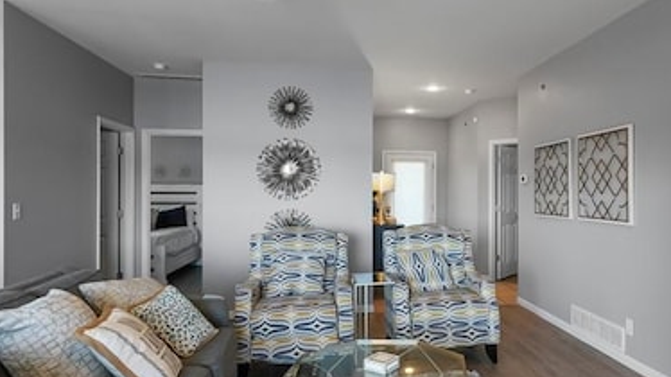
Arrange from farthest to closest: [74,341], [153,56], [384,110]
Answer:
1. [384,110]
2. [153,56]
3. [74,341]

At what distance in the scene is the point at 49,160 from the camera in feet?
14.0

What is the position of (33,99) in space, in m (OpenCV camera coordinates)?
(-2.14, -0.64, 4.06)

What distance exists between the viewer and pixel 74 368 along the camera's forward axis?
1982 millimetres

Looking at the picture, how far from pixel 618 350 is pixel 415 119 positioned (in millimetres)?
5402

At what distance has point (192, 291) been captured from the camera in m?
6.72

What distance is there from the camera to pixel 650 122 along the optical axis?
2.99m

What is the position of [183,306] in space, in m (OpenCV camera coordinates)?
(-0.77, 0.62, 2.75)

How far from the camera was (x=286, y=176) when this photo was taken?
5.04m

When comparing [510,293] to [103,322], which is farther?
[510,293]

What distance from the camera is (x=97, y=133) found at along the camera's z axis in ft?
16.9

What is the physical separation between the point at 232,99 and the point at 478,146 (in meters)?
3.54

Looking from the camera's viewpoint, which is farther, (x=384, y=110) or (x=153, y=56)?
(x=384, y=110)

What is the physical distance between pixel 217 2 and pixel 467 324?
278 centimetres

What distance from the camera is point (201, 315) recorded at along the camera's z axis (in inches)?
116

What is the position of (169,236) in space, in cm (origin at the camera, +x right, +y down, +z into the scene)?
(-210, 64, 696)

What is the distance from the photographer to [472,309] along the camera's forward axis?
135 inches

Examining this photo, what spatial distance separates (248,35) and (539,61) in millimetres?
2683

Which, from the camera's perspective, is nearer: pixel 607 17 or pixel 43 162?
pixel 607 17

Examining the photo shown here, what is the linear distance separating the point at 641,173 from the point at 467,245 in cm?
146

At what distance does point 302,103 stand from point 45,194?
2.24m

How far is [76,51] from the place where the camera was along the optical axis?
4.70 meters

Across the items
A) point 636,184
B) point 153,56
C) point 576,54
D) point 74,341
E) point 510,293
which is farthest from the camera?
point 510,293
